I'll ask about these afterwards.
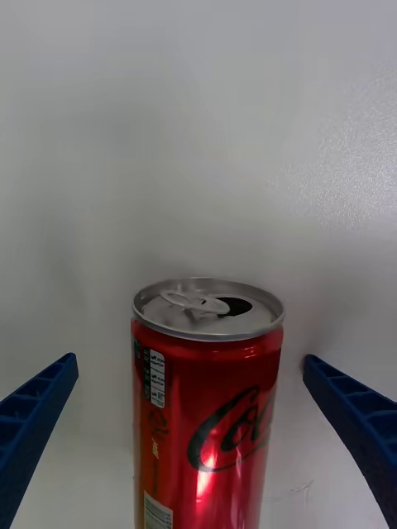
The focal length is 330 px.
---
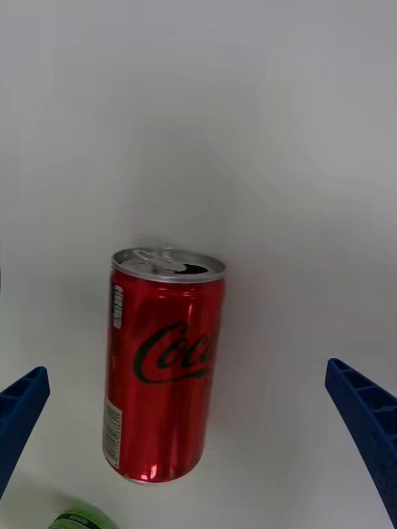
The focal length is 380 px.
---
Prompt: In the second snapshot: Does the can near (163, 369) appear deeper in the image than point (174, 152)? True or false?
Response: False

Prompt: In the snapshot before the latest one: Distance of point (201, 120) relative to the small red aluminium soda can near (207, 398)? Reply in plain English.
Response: It comes to 9.8 centimeters.

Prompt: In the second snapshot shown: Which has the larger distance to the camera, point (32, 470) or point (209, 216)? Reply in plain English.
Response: point (32, 470)

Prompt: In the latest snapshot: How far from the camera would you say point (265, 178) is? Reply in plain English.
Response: Roughly 17.4 centimeters.

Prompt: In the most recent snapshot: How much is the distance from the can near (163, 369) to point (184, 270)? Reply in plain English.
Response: That's roughly 4.4 centimeters.

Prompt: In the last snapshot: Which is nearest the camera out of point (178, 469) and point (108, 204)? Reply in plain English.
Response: I'd say point (178, 469).

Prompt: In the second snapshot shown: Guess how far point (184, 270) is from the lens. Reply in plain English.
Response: Close to 16.8 centimeters.

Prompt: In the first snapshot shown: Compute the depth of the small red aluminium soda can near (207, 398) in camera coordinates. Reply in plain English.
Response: 9.3 centimeters from the camera.

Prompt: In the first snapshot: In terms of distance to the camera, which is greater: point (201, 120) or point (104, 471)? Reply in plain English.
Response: The farther one is point (104, 471).

